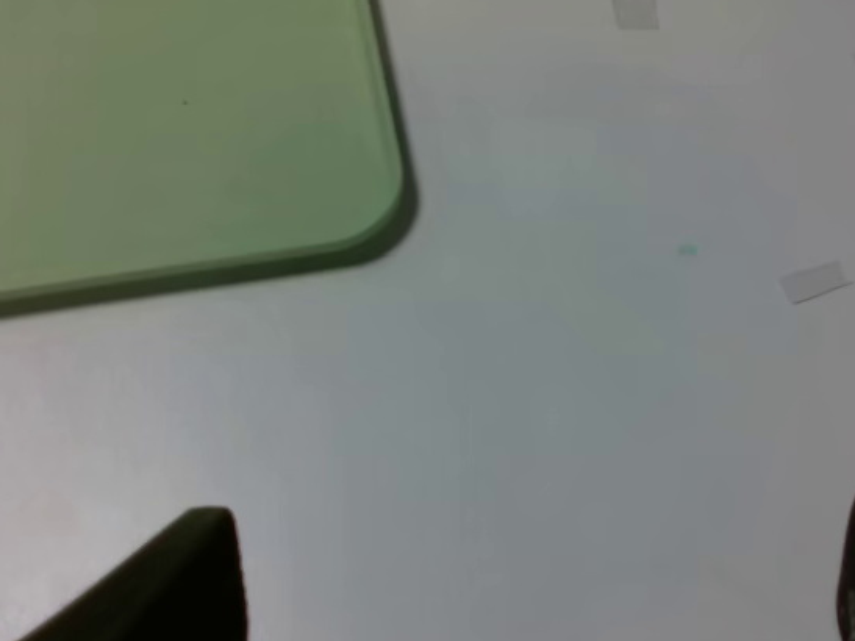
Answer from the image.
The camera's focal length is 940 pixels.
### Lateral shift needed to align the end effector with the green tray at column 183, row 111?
Left: 0.115 m.

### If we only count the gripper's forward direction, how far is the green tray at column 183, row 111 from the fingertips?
Approximately 0.243 m.

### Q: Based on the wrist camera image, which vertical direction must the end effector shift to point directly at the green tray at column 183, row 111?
Up.

